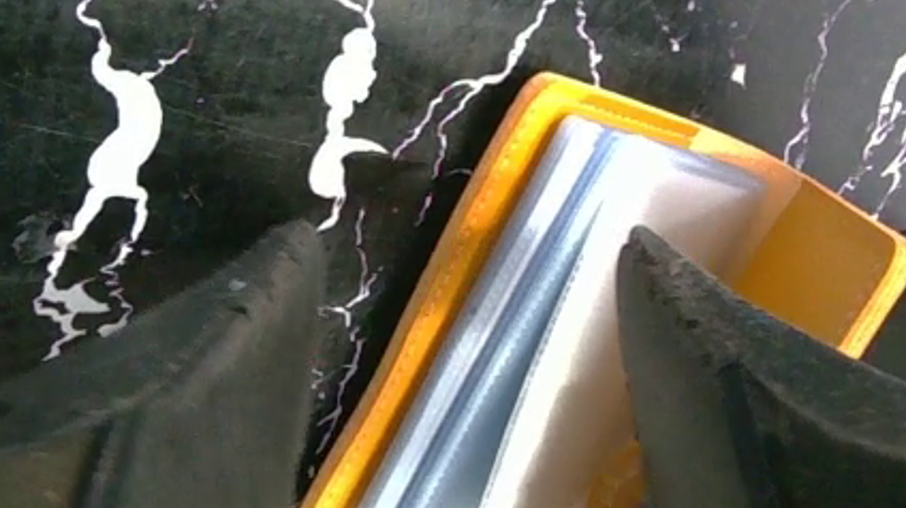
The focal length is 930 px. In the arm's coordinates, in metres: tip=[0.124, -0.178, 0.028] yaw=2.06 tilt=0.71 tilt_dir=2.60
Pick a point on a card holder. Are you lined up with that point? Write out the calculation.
Card holder: at (528, 223)
Going straight down, the gripper lands at: (412, 191)
Gap right in the picture: about 0.016 m
Gap up in the picture: about -0.006 m
Picture right, in the arm's axes = (cos(yaw), sin(yaw)) = (cos(2.06), sin(2.06)) = (-0.470, 0.883)
Picture up, in the arm's axes = (-sin(yaw), cos(yaw)) = (-0.883, -0.470)
Move = gap right * picture right + gap up * picture up = 0.016 * (-0.470, 0.883) + (-0.006) * (-0.883, -0.470) = (-0.002, 0.017) m
New position = tip + move = (0.124, -0.178) + (-0.002, 0.017) = (0.122, -0.161) m
Distance to move = sqrt((-0.002)^2 + 0.017^2) = 0.017 m
Lined up (within 0.02 m)? 0.017 < 0.02, so yes
